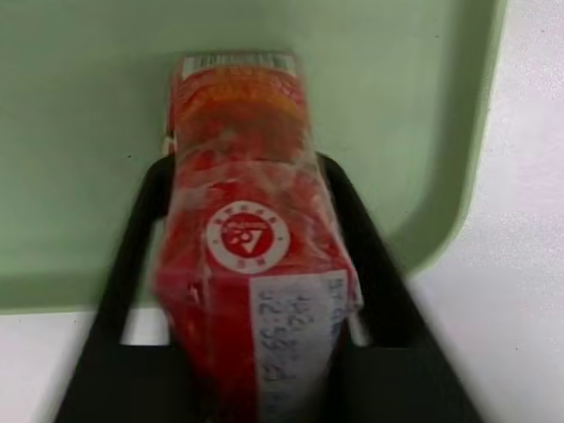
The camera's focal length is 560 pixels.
From the look of it, the glossy red snack pouch @ column 250, row 225 is eight centimetres from the camera.
From the look of it, the point at column 18, row 131 is fifteen centimetres from the camera.
From the look of it, the point at column 380, row 393 is seven centimetres from the camera.
From the look of it, the point at column 550, row 25 is fifteen centimetres from the camera.
